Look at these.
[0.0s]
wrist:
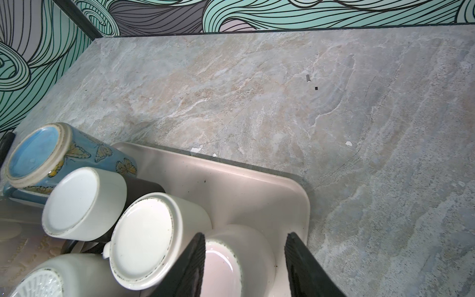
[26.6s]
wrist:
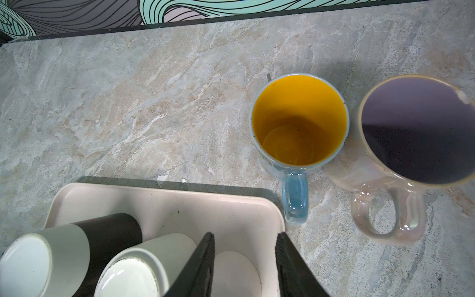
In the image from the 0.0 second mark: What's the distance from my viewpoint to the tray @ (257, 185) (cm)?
24.4 cm
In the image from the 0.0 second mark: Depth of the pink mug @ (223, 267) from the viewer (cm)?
11.9 cm
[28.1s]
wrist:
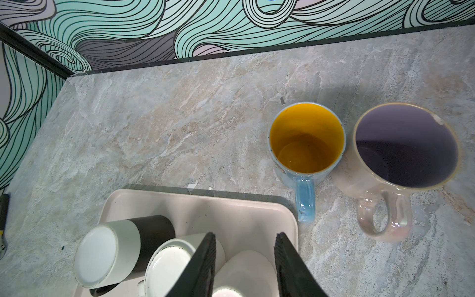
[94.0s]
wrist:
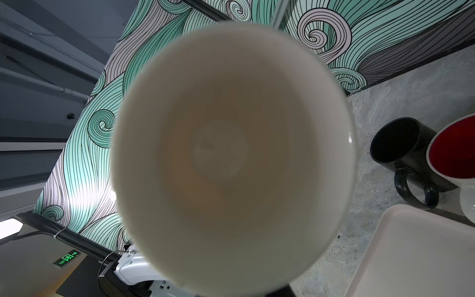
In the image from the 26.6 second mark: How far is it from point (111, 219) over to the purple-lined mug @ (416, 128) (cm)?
38.7 cm
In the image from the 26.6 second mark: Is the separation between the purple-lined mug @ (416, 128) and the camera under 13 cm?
nope
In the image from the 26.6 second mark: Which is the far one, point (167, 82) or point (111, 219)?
point (167, 82)
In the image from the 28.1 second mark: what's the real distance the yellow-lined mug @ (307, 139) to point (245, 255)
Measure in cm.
19.2 cm
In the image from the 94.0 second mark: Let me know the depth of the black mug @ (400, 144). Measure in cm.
31.0 cm
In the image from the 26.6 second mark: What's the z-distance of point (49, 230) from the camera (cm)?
17.5 cm
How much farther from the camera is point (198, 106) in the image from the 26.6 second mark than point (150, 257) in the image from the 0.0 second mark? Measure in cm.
14.7 cm
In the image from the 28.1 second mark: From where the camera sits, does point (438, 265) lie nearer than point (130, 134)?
yep
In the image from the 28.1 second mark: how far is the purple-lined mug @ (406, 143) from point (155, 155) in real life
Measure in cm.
43.1 cm
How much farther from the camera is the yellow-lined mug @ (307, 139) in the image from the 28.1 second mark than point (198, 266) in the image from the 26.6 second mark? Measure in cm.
20.7 cm
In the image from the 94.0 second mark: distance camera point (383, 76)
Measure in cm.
54.8 cm
